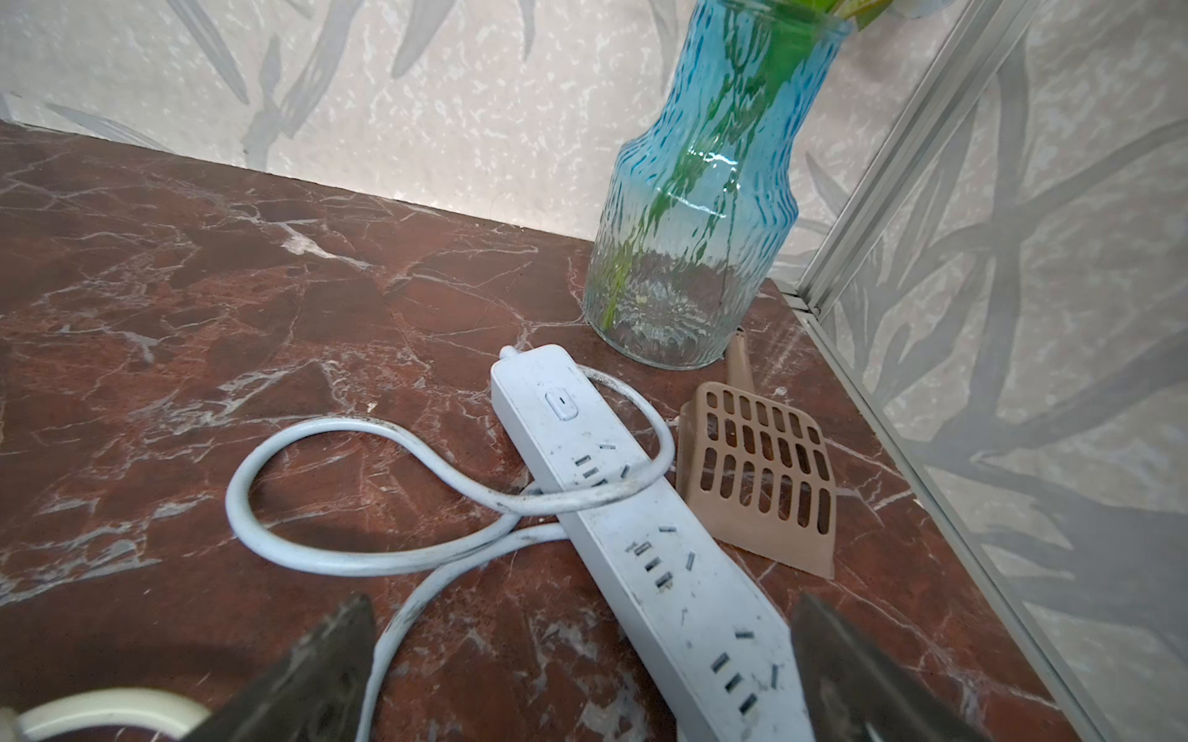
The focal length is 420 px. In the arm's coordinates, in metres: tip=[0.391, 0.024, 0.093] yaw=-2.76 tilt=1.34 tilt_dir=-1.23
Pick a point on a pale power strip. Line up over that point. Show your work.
Pale power strip: pixel (707, 629)
Going straight down, the gripper lands at: (535, 718)
Error right in the image ≈ 0.057 m
Error up in the image ≈ 0.020 m
Image right, in the arm's axes = (cos(yaw), sin(yaw)) = (cos(-2.76), sin(-2.76)) = (-0.928, -0.372)
Image up, in the arm's axes = (-sin(yaw), cos(yaw)) = (0.372, -0.928)
Move = error right · image right + error up · image up = 0.057 · (-0.928, -0.372) + 0.020 · (0.372, -0.928) = (-0.045, -0.040) m
New position = tip + move = (0.391, 0.024) + (-0.045, -0.040) = (0.346, -0.016) m
Length of the move = √((-0.045)² + (-0.040)²) = 0.060 m
Already lined up (within 0.02 m)? 0.060 ≥ 0.02, so no
